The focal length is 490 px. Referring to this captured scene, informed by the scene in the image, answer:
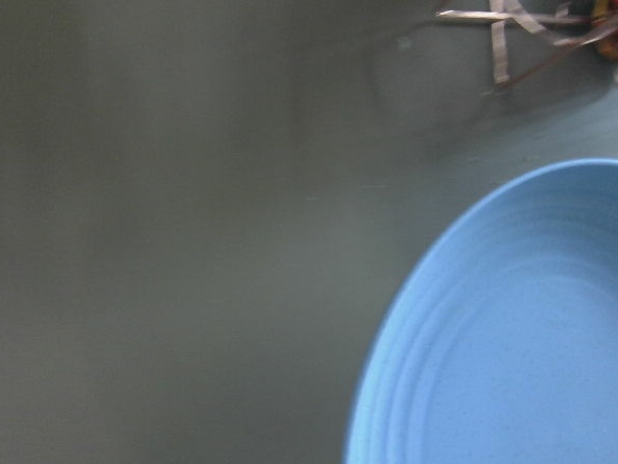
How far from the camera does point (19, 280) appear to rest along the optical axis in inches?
9.24

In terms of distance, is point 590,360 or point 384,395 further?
point 590,360

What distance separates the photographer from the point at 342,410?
26.2cm

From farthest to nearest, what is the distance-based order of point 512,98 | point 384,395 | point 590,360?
point 512,98 → point 590,360 → point 384,395

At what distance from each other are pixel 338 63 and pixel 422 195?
9.0cm

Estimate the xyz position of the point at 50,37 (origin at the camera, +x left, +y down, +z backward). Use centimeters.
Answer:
(13.2, -10.0, -24.9)

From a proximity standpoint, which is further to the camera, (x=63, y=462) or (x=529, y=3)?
(x=529, y=3)

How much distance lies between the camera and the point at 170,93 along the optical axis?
10.18 inches

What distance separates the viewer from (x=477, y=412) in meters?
0.184

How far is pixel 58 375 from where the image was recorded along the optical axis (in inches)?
9.19

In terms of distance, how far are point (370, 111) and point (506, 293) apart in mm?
138

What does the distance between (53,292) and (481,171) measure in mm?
245

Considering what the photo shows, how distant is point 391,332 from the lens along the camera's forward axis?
0.165 m

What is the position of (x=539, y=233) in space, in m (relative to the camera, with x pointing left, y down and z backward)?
(-0.090, 0.001, -0.190)

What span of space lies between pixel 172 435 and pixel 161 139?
151 mm

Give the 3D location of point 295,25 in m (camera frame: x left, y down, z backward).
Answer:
(0.007, -0.117, -0.277)

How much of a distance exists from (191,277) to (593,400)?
191mm

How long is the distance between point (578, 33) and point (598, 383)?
232mm

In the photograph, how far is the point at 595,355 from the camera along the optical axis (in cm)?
20.1

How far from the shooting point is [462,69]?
296 millimetres

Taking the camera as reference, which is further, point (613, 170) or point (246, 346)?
point (246, 346)

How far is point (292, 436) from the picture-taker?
254 millimetres

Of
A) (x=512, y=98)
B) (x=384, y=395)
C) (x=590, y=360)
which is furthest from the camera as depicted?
(x=512, y=98)
